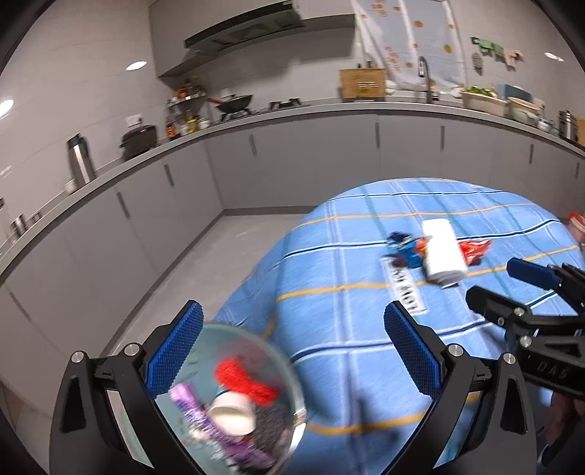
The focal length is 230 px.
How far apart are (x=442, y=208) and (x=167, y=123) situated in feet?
7.37

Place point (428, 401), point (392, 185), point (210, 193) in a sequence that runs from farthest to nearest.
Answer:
point (210, 193)
point (392, 185)
point (428, 401)

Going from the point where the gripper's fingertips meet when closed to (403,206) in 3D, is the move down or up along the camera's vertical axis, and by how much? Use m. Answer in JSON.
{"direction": "up", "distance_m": 0.098}

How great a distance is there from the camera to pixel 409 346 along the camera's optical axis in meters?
0.08

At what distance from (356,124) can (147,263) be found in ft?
4.89

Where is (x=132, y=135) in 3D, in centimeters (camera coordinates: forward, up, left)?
(112.1, 70.9, 108.7)

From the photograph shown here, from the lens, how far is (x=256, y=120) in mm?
1325

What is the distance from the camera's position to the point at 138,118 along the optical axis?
4.531 feet

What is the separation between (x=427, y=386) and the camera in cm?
5.8

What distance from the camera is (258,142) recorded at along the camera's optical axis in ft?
4.71

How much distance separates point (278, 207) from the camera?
67.31 inches

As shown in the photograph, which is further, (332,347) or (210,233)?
(210,233)

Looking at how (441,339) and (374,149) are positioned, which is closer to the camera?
(441,339)

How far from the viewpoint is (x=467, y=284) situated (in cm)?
22.1

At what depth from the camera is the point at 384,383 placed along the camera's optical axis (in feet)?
0.49

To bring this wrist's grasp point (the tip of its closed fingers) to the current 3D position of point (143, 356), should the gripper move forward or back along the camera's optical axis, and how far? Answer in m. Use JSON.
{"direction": "back", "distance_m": 0.070}

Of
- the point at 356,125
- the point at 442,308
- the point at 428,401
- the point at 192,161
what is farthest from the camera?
the point at 192,161

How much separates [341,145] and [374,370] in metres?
1.36

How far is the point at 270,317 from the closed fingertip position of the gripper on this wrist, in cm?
18.7

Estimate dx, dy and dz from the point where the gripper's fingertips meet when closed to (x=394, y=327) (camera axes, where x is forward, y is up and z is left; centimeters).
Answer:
(-3.5, -0.7, -4.9)

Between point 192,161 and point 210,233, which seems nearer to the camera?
point 192,161

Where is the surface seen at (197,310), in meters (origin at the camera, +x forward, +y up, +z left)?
(0.102, -0.035, 0.048)

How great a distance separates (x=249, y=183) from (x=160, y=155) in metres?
0.71

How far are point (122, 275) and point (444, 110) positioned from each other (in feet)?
6.72

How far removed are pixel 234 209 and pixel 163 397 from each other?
1703mm

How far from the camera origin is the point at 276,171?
153.3 centimetres

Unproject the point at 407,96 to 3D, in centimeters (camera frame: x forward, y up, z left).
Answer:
(139.5, 117.9, -93.7)
